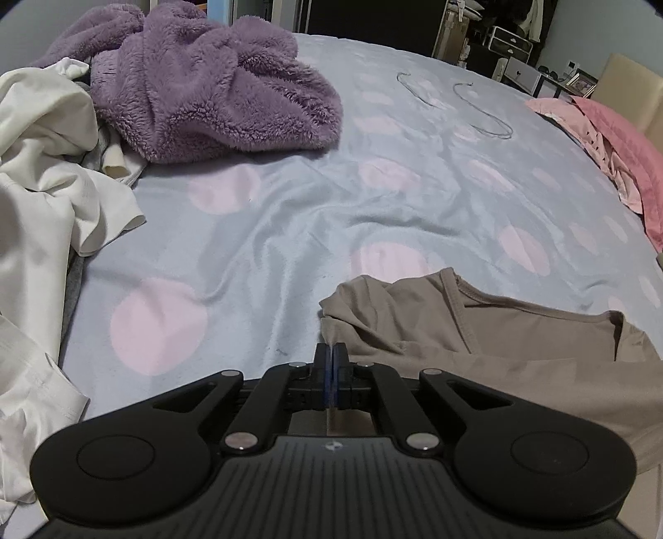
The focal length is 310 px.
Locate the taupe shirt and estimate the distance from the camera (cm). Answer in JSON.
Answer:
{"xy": [497, 344], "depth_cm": 21.5}

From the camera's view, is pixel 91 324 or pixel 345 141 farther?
pixel 345 141

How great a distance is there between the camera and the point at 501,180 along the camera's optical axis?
39.7cm

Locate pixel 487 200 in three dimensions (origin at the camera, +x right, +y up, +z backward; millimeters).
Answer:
(195, 95, -349)

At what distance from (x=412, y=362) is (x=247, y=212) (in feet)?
0.601

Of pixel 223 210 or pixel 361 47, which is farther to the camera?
pixel 361 47

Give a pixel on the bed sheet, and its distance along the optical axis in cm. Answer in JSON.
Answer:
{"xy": [290, 215], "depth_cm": 25.8}

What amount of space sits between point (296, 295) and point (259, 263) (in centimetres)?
3.9

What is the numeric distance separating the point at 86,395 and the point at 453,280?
27.8 centimetres

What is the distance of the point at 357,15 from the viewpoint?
163.7cm

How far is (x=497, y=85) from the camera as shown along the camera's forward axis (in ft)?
3.317

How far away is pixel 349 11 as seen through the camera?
1620 millimetres

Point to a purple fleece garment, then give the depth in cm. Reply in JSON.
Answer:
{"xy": [207, 83], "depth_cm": 24.2}

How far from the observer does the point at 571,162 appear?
58.9 centimetres

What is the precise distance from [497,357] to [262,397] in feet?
0.641

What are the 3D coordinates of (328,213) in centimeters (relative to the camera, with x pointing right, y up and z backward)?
(-0.5, 5.5, -27.0)

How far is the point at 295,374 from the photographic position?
0.104 metres

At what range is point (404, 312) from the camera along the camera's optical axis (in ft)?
0.689

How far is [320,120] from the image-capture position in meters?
0.333

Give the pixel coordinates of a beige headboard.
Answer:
[630,86]

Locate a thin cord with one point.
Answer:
[487,113]

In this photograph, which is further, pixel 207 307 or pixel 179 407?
pixel 207 307
